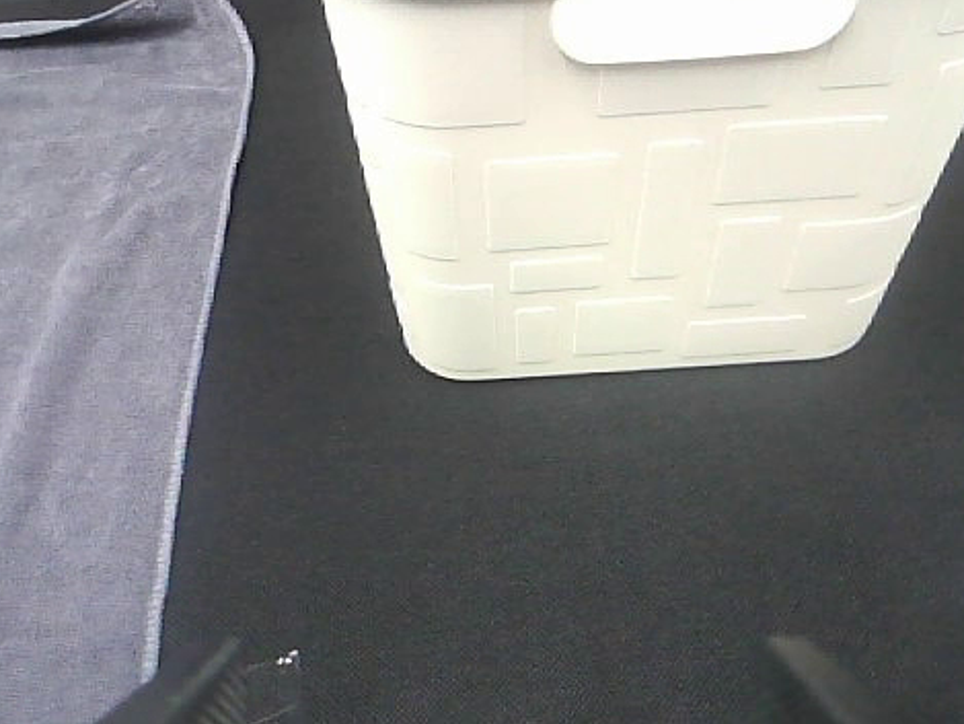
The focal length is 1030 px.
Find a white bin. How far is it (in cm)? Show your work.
Position in the image: (687, 192)
Edges: (366, 183), (934, 183)
Size in the image = 934 − 366 = 568 px
Actual size ≈ 20.8 cm
Distance = focal length × actual size / size in the image = 1030 × 20.8 / 568 = 37.7 cm
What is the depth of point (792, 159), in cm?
36.4
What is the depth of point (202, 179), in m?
0.551
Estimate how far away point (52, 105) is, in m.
0.592
